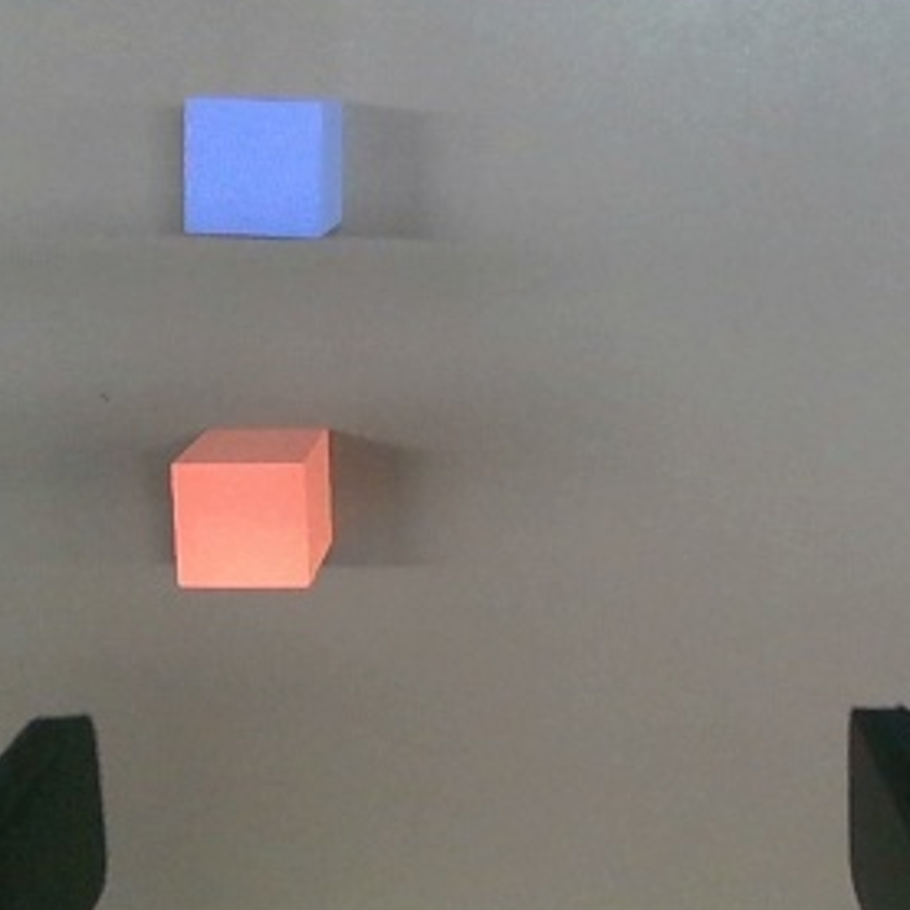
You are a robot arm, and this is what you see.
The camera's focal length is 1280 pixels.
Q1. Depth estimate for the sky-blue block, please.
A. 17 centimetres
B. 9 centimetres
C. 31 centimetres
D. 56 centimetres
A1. D

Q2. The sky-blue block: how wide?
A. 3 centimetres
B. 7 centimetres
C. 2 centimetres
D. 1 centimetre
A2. B

